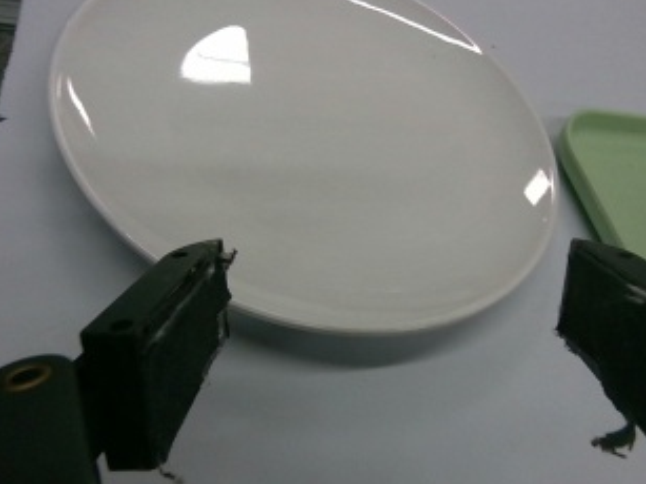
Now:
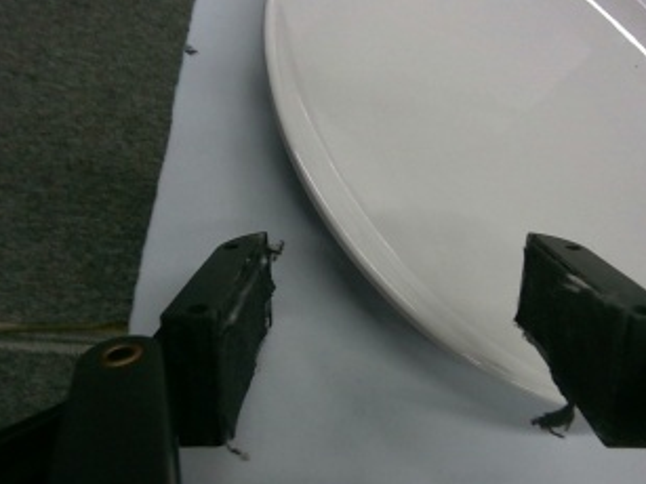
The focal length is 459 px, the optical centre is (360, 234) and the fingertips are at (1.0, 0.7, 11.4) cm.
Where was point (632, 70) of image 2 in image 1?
[433, 56]
